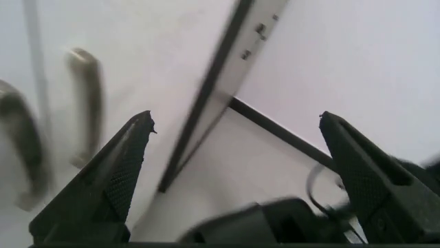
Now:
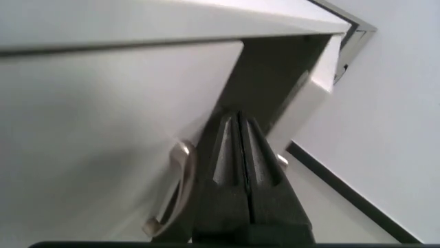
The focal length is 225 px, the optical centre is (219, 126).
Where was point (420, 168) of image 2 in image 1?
[346, 106]
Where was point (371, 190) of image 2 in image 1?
[310, 133]
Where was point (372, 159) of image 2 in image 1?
[309, 105]
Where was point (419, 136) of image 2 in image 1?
[343, 78]
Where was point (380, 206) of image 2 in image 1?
[319, 146]
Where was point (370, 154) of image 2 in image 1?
[306, 101]
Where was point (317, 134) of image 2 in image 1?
[259, 90]
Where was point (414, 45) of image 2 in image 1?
out of view
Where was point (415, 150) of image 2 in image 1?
[341, 91]
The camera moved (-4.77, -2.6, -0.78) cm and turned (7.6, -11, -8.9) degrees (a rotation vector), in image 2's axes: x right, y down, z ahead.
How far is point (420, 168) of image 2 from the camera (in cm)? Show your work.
Same point in image 1: (346, 106)
Lens distortion: small
Without the rotation = (346, 106) rotated by (-7.6, 11, 8.9) degrees = (411, 162)
Disparity in x = 411 − 420 = -9 px, too small to triangulate
Depth ≈ 87.0 cm
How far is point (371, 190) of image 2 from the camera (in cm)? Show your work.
Same point in image 1: (310, 133)
Lens distortion: small
Without the rotation = (310, 133) rotated by (-7.6, 11, 8.9) degrees = (362, 185)
Disparity in x = 362 − 371 = -9 px, too small to triangulate
Depth ≈ 100.7 cm
